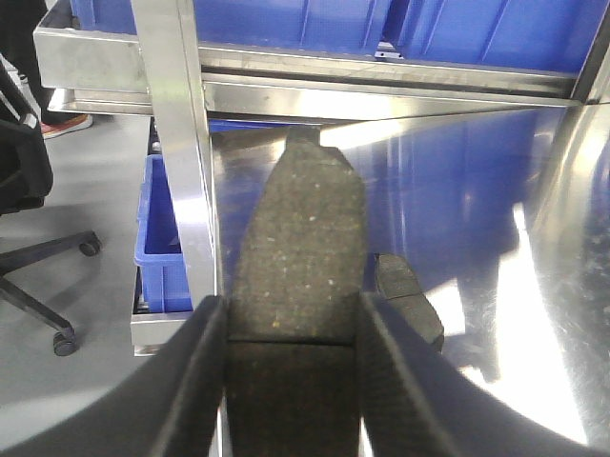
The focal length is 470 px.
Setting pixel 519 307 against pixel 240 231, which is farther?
pixel 240 231

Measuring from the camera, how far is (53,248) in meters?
1.44

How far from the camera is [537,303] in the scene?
1.314ft

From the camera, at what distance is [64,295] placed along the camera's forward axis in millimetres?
1382

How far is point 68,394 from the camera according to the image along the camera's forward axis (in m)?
1.15

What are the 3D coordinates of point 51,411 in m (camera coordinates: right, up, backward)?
(-0.567, -0.480, -1.111)

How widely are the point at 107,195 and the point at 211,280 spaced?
3.756 ft

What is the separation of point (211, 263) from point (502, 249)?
0.44m

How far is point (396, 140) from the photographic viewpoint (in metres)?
0.61

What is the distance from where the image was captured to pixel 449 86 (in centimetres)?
70.0

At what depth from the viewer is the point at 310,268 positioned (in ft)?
0.36

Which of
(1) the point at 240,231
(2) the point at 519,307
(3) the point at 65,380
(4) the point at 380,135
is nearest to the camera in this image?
(2) the point at 519,307

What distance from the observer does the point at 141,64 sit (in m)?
0.58

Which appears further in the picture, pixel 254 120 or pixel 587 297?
pixel 254 120

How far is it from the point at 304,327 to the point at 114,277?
4.772 ft

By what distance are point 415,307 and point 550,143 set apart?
36.8 centimetres

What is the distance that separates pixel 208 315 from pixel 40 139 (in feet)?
3.77

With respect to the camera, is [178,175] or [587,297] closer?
[587,297]

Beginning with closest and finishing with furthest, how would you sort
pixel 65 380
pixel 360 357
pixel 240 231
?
1. pixel 360 357
2. pixel 240 231
3. pixel 65 380

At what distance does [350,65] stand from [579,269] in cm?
37.6

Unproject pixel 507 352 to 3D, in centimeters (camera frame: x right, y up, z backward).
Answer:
(16.4, -11.1, -36.3)

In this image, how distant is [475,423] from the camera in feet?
0.21

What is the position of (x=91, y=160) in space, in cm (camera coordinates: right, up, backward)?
(-83.3, 19.4, -194.2)
